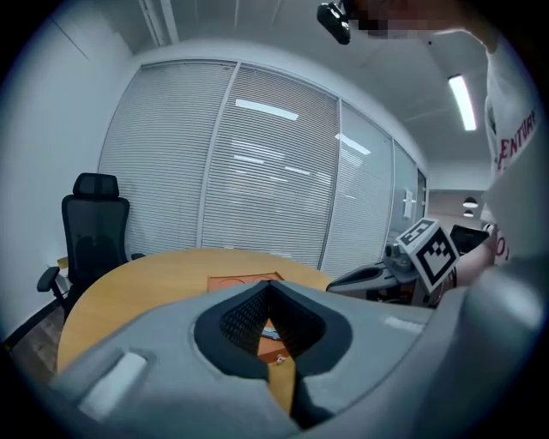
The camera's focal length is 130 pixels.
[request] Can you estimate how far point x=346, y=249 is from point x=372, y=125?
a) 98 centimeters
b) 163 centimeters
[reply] b)
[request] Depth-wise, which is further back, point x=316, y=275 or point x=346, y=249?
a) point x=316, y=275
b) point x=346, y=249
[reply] b)
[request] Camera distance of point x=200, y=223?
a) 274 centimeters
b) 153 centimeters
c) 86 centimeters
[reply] c)
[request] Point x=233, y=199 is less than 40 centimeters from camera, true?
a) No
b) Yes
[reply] a)
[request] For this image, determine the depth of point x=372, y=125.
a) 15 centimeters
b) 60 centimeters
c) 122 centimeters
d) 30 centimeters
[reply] c)
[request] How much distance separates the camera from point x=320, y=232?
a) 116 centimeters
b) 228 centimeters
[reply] a)
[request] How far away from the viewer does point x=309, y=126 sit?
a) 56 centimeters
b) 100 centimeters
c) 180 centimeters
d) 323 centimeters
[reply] b)
